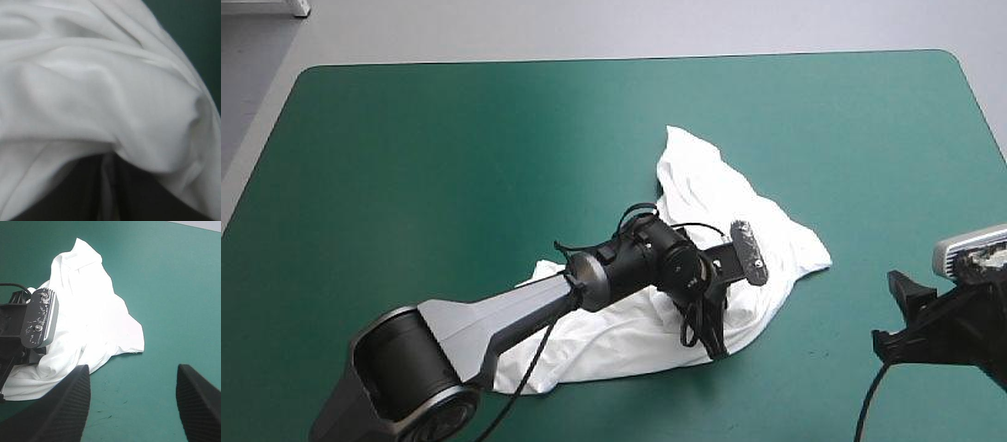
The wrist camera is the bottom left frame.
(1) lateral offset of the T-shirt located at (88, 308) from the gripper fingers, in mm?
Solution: left: 85
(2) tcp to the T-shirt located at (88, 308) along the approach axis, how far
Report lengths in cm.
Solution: 33.7
